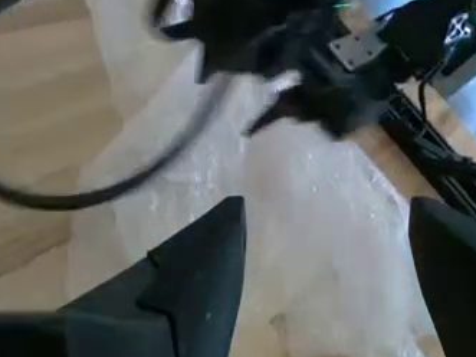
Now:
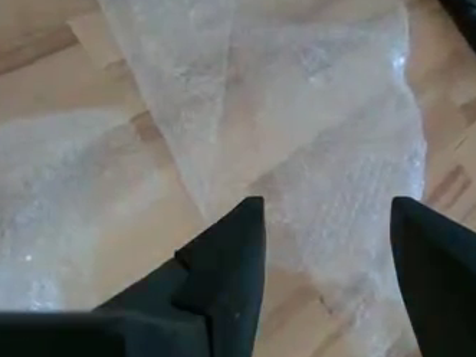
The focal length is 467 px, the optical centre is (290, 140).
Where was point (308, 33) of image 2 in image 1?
[301, 183]
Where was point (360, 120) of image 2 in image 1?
[351, 253]
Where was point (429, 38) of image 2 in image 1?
[394, 177]
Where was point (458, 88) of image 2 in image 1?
hidden
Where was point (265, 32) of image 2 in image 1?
[267, 185]
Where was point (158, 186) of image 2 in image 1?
hidden
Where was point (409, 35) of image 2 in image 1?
[378, 176]
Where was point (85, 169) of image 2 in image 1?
hidden
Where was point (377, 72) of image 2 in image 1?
[358, 210]
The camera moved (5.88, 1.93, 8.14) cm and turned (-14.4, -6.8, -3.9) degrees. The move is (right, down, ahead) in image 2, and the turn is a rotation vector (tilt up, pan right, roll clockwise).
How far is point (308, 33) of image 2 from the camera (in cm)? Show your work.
Match in image 1: (301, 183)
Lens distortion: small
Without the rotation = (301, 183) rotated by (14.4, 6.8, 3.9) degrees = (359, 67)
Disparity in x = 359 - 308 = 51 px
Pixels from centre = 359 - 290 = 69 px
Depth = (focal length * move right - pixels from centre * move ahead) / disparity = (467 * 5.88 - 69 * 8.14) / 51 = (2745.96 - 561.66) / 51 = 2184.3 / 51 = 42.8 cm
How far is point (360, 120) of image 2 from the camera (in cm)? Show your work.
Match in image 1: (351, 253)
Lens distortion: small
Without the rotation = (351, 253) rotated by (14.4, 6.8, 3.9) degrees = (402, 140)
Disparity in x = 402 - 360 = 42 px
Pixels from centre = 402 - 290 = 112 px
Depth = (focal length * move right - pixels from centre * move ahead) / disparity = (467 * 5.88 - 112 * 8.14) / 42 = (2745.96 - 911.68) / 42 = 1834.28 / 42 = 43.7 cm
